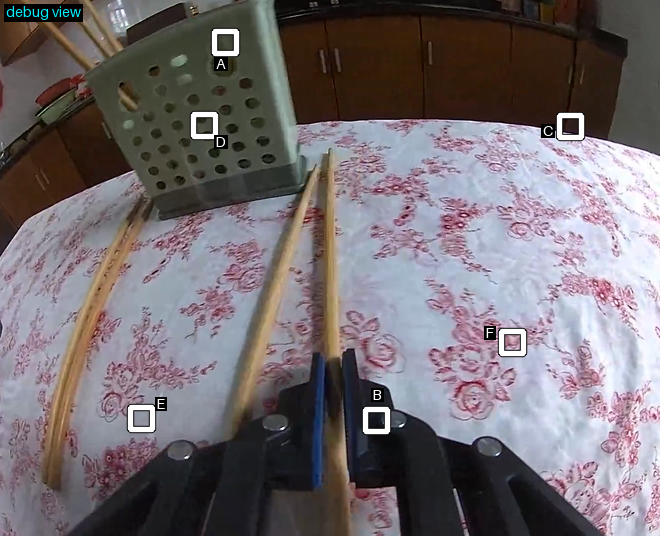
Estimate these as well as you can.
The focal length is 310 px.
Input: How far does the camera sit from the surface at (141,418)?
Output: 11.8 centimetres.
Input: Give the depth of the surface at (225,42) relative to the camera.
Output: 13.4 centimetres.
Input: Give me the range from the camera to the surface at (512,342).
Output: 12.1 centimetres.
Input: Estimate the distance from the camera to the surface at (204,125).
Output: 17.5 centimetres.
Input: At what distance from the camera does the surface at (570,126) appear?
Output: 110.6 centimetres.
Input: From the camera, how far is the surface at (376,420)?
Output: 7.3 centimetres.
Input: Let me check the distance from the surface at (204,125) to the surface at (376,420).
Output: 19.2 centimetres.
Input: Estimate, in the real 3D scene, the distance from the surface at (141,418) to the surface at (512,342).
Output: 18.1 centimetres.
